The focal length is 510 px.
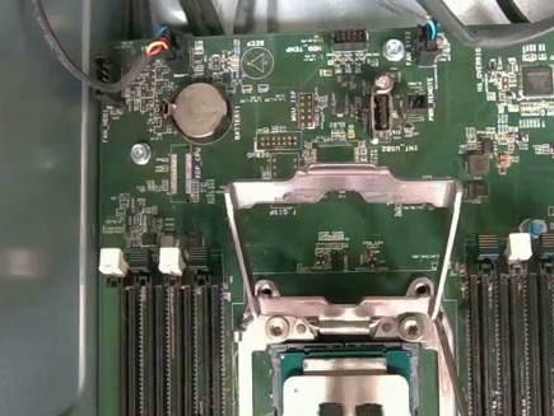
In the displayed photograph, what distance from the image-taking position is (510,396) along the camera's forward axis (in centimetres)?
16.5

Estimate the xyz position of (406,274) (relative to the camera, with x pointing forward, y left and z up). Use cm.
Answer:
(17.6, -4.6, -2.4)

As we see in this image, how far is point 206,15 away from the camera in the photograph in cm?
20.8

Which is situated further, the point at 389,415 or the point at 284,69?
the point at 284,69

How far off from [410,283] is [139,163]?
109 millimetres

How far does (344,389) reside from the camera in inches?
6.56

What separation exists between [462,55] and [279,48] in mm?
67

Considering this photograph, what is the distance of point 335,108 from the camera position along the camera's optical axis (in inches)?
7.28

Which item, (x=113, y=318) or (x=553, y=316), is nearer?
(x=553, y=316)

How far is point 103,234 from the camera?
193 mm

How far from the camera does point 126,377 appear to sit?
0.606ft

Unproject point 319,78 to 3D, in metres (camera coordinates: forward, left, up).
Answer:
(0.188, -0.016, 0.048)

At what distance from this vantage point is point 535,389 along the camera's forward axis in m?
0.163

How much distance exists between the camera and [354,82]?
186 mm

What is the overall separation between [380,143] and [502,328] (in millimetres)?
78

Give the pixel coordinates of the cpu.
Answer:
[310,400]

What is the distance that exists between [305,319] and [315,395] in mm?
25
